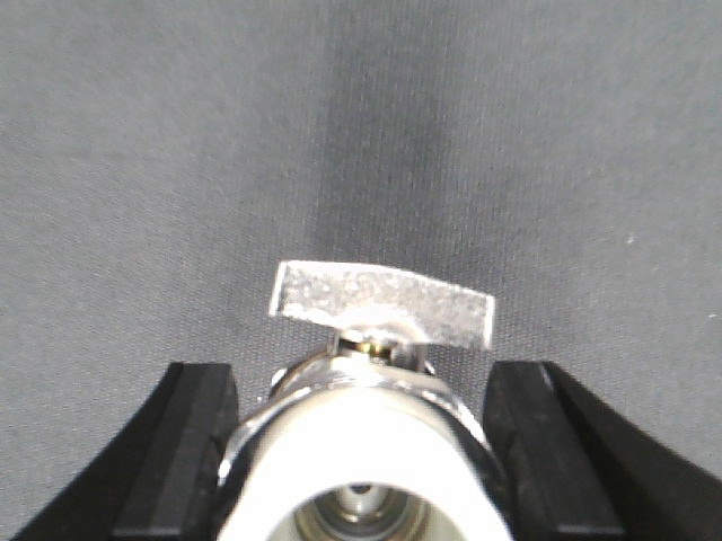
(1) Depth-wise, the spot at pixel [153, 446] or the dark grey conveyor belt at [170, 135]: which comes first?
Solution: the spot at pixel [153, 446]
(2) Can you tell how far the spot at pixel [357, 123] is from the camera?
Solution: ~264mm
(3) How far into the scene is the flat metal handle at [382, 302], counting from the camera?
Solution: ~110mm
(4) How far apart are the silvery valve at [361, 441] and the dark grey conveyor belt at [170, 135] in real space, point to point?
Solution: ~214mm
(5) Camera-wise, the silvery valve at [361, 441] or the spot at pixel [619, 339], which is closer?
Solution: the silvery valve at [361, 441]
